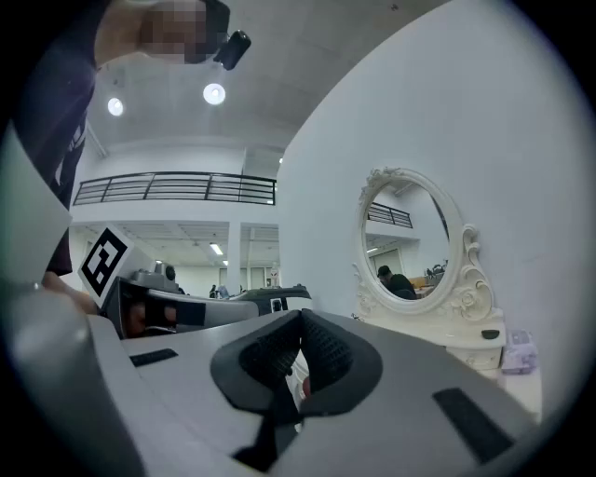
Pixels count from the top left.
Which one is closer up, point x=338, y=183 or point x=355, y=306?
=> point x=355, y=306
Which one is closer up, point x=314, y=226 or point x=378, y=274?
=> point x=378, y=274
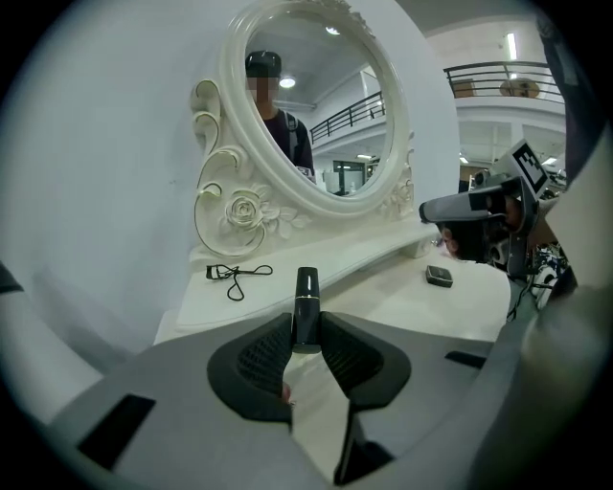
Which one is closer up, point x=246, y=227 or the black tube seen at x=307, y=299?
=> black tube seen at x=307, y=299
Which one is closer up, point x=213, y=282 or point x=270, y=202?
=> point x=213, y=282
